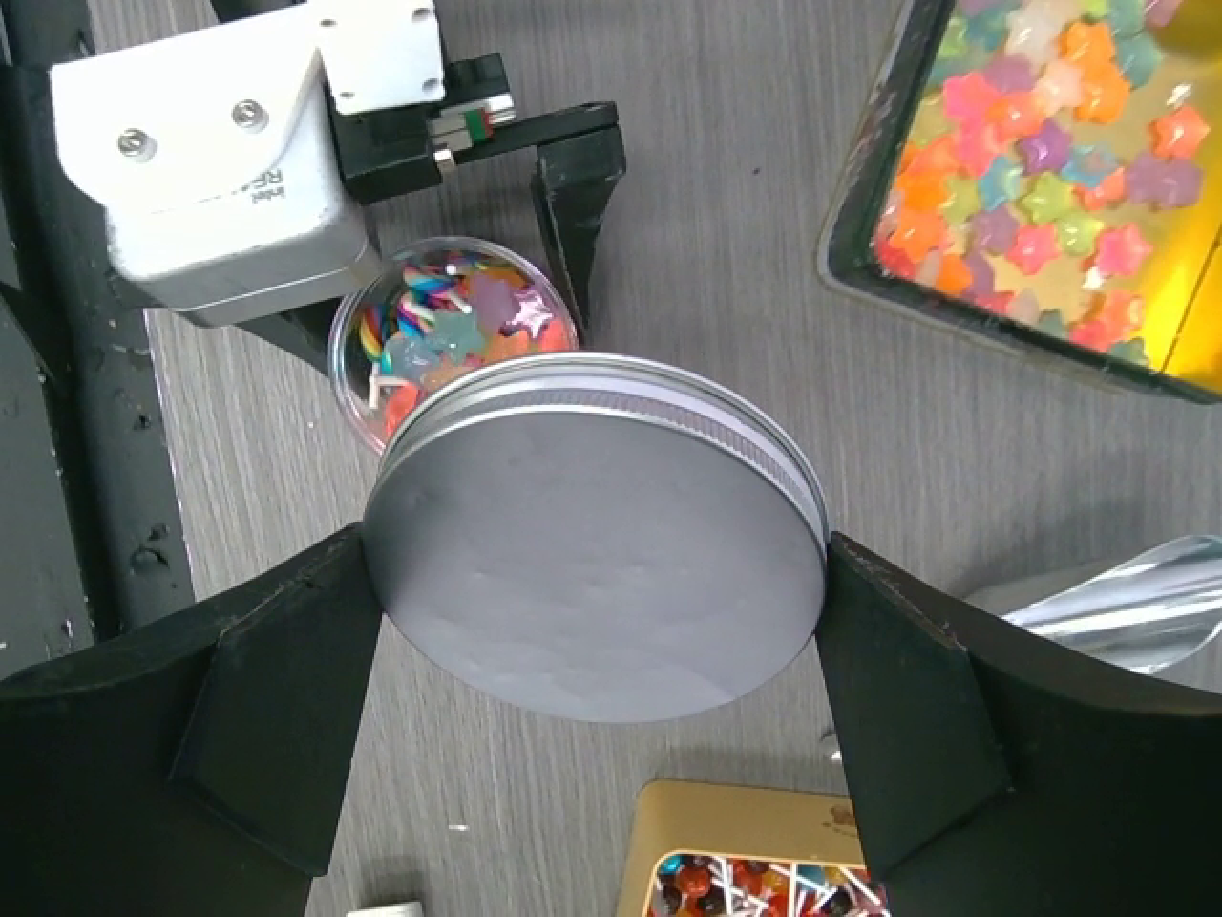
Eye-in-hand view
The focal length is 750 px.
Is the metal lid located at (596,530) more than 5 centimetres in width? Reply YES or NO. YES
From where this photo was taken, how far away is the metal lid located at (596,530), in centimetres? Looks like 12.3 centimetres.
